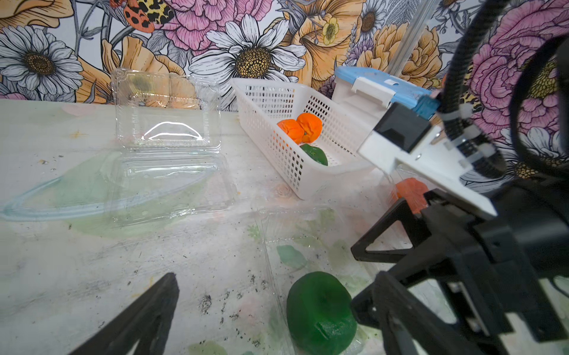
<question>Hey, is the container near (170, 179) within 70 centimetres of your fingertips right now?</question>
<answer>yep</answer>
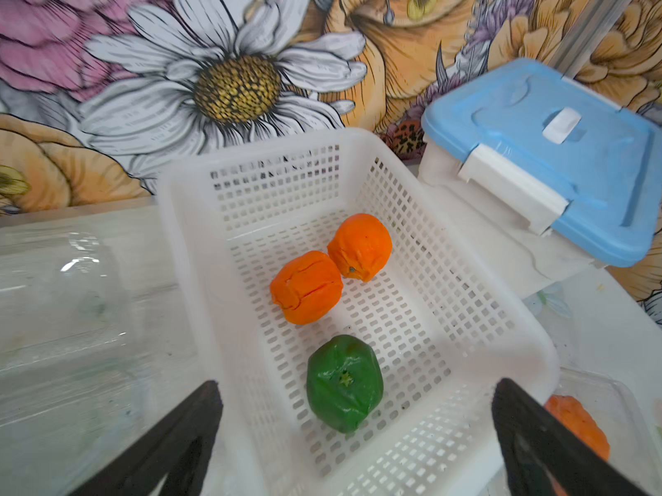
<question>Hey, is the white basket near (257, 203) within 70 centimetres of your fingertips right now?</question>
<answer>yep</answer>
